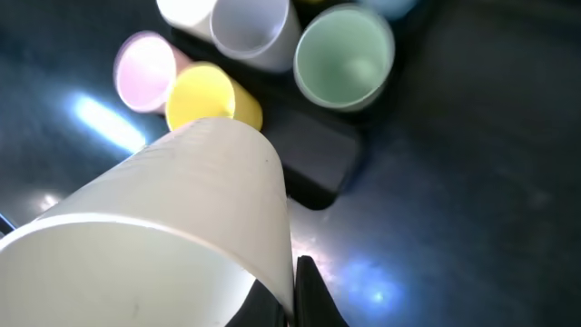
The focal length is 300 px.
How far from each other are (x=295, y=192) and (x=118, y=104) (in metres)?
0.279

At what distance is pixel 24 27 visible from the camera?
469mm

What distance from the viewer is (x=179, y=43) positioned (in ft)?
1.220

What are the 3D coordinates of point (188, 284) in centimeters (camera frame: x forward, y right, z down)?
(9.9, -3.4, 4.0)

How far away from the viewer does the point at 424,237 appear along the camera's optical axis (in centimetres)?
28.3

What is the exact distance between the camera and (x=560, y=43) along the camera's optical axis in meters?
0.248

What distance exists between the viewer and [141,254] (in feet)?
0.310

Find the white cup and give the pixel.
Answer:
(182,226)

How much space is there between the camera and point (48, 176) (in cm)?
44.6

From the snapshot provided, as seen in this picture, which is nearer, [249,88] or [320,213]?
[320,213]

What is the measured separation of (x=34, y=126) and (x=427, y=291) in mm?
583

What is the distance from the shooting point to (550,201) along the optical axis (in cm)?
25.1

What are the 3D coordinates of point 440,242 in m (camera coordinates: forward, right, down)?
(0.278, 0.143, 0.071)

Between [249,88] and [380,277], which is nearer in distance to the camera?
[380,277]

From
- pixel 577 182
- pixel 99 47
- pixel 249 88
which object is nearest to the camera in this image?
pixel 577 182

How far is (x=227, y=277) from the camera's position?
10.3 cm

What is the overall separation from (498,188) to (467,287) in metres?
0.095

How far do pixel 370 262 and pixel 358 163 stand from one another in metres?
0.099
